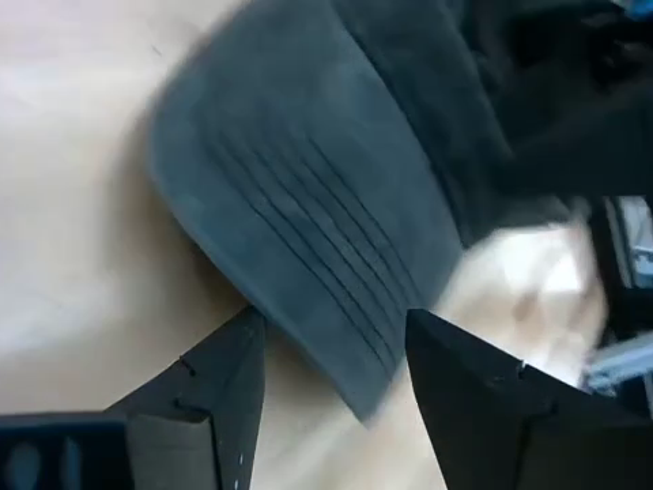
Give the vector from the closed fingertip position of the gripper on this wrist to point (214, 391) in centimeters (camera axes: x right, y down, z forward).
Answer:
(-2.0, 0.1, -4.6)

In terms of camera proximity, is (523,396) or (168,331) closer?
(523,396)

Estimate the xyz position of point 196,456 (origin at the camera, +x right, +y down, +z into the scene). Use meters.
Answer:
(-0.016, 0.026, 0.052)

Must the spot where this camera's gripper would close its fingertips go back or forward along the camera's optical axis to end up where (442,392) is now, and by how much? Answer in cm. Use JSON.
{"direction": "back", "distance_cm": 2.3}

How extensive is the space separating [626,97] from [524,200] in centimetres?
3.8

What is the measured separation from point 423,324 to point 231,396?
0.151 ft

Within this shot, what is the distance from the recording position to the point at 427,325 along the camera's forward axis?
0.312 feet

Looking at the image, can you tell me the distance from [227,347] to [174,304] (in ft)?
0.251

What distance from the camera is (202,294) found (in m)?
0.156

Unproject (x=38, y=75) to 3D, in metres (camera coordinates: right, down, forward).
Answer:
(-0.084, -0.049, 0.123)

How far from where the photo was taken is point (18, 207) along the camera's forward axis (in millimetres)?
116

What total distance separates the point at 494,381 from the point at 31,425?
6.3 centimetres

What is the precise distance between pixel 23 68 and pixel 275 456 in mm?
160

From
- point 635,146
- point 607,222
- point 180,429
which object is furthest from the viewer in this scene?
point 607,222

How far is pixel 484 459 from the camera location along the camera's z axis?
7.3 centimetres

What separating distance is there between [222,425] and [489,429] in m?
0.042

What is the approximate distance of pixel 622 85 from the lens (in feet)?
0.412

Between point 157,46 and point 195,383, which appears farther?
point 157,46

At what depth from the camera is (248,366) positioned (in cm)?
8.0

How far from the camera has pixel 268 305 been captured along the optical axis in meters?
0.140

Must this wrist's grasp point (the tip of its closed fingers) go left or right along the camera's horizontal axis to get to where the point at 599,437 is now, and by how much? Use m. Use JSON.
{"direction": "right", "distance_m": 0.027}

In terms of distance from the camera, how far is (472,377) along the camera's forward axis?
75 millimetres

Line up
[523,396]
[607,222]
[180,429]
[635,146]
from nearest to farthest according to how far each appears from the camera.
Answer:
1. [180,429]
2. [523,396]
3. [635,146]
4. [607,222]

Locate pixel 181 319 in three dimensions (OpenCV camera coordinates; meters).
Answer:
(-0.050, 0.026, 0.149)

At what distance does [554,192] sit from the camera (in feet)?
0.455

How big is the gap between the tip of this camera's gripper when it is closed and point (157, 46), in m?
0.118

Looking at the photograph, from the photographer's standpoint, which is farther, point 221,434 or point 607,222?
point 607,222
